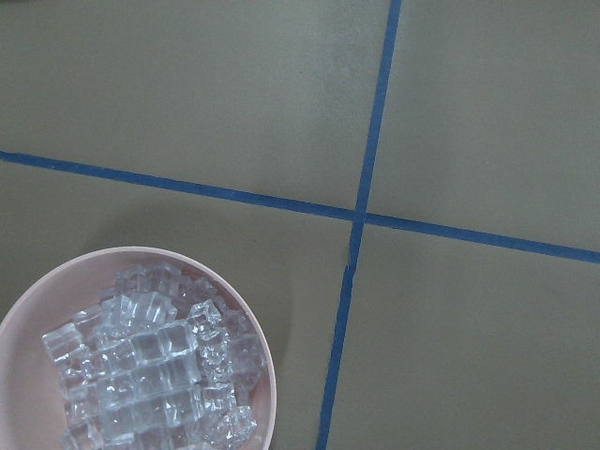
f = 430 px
Say the depth of the spot at [67, 411].
=> about 34.2 centimetres
Is it more than 70 centimetres from the camera to the spot at [492, 247]?
=> no
I'm wondering how far the spot at [520, 371] is from the spot at [67, 411].
=> about 37.8 centimetres
Let me know the depth of the spot at [109, 15].
=> about 42.3 centimetres
